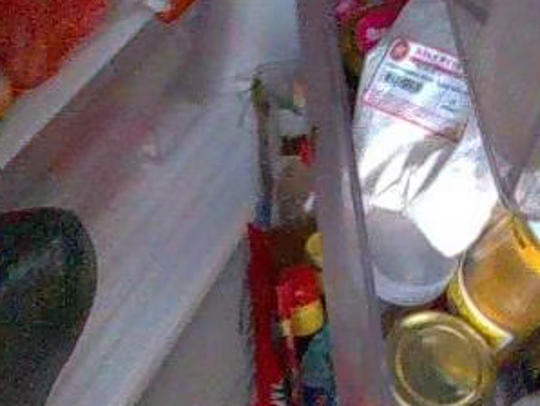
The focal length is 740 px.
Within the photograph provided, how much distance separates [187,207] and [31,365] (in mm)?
798

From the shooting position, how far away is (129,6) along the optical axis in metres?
0.641

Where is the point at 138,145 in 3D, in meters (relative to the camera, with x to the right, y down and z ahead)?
(-0.144, -0.063, 0.810)

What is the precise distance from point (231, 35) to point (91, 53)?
296 millimetres

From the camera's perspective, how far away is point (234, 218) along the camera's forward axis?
36.52 inches

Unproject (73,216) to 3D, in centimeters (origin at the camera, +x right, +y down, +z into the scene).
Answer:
(-2.5, 0.2, 9.6)

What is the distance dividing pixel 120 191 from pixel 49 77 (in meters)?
0.242

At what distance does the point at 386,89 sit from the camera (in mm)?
351

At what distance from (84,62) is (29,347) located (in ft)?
1.804

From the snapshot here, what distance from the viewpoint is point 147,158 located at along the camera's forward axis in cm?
83.3

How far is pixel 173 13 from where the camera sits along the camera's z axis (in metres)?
0.681

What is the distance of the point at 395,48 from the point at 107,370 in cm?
53.2

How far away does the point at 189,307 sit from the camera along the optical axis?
872 millimetres

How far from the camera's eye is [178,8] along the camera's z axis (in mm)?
683

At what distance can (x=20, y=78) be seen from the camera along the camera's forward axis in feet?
1.822

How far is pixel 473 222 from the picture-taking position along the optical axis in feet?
1.112

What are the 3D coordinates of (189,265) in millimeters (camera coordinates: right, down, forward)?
(-95, 74, 878)
